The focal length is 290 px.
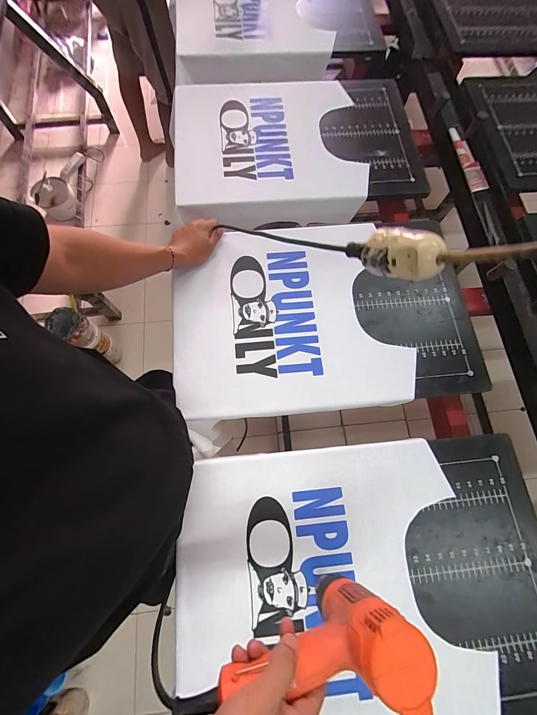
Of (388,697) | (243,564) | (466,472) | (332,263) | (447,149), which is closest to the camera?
(388,697)

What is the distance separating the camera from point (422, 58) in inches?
35.80

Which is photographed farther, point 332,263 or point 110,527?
point 332,263

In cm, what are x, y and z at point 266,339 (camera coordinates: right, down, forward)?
(-0.3, -3.7, 58.2)

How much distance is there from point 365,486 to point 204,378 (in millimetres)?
341

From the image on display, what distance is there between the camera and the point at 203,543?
471 mm

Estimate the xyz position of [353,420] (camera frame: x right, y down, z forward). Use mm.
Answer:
(388, 287, 1346)

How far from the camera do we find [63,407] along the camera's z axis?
0.243 m

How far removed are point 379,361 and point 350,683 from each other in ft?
1.630

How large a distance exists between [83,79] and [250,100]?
6.359 ft

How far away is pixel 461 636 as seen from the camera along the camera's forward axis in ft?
1.472

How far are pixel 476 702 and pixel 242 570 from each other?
37.6 cm

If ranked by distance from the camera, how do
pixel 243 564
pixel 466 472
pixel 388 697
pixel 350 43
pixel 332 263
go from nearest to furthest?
pixel 388 697, pixel 243 564, pixel 466 472, pixel 332 263, pixel 350 43

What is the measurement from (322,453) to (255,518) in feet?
0.509

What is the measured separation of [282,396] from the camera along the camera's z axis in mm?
540

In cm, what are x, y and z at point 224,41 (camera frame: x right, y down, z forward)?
(-14.5, -104.0, 97.0)

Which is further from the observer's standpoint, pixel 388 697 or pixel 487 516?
pixel 487 516

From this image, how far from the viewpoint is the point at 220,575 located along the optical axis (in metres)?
0.461

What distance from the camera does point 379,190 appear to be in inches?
28.15

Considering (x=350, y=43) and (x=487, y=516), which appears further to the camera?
(x=350, y=43)

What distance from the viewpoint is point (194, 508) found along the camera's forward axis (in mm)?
483

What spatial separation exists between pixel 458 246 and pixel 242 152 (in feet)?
5.313

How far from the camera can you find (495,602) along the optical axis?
18.19 inches
